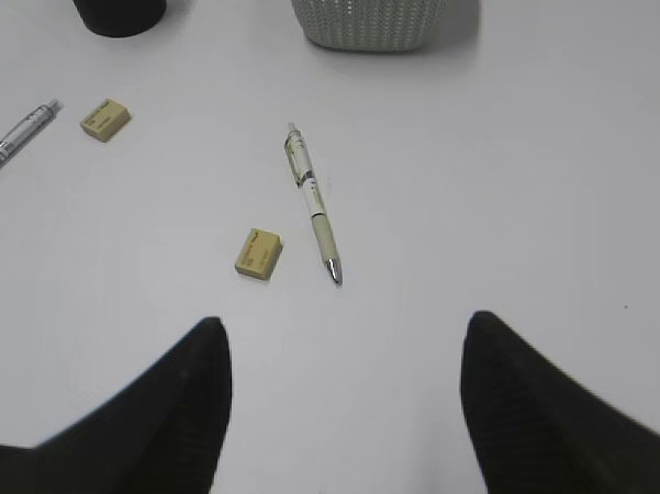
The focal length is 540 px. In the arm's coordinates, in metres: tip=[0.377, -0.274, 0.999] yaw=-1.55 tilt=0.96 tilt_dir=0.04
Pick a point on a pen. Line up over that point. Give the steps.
Pen: at (297, 150)
Going straight down, the gripper lands at: (353, 482)
Offset right in the image ≈ -0.039 m
Offset up in the image ≈ 0.236 m
Image right, in the arm's axes = (cos(yaw), sin(yaw)) = (cos(-1.55), sin(-1.55)) = (0.021, -1.000)
Image up, in the arm's axes = (-sin(yaw), cos(yaw)) = (1.000, 0.021)
Move = offset right * image right + offset up * image up = -0.039 * (0.021, -1.000) + 0.236 * (1.000, 0.021) = (0.235, 0.044) m
Target = tip + move = (0.377, -0.274) + (0.235, 0.044) = (0.612, -0.230) m
Distance to move = sqrt(0.235^2 + 0.044^2) = 0.239 m
Lined up to begin with (within 0.02 m)? 0.239 >= 0.02, so no
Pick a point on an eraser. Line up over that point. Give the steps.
Eraser: at (111, 115)
Going straight down, the gripper lands at: (353, 482)
Offset right in the image ≈ -0.186 m
Offset up in the image ≈ 0.271 m
Image right, in the arm's axes = (cos(yaw), sin(yaw)) = (cos(-1.55), sin(-1.55)) = (0.021, -1.000)
Image up, in the arm's axes = (-sin(yaw), cos(yaw)) = (1.000, 0.021)
Move = offset right * image right + offset up * image up = -0.186 * (0.021, -1.000) + 0.271 * (1.000, 0.021) = (0.267, 0.192) m
Target = tip + move = (0.377, -0.274) + (0.267, 0.192) = (0.644, -0.082) m
Distance to move = sqrt(0.267^2 + 0.192^2) = 0.329 m
Lined up to begin with (within 0.02 m)? 0.329 >= 0.02, so no
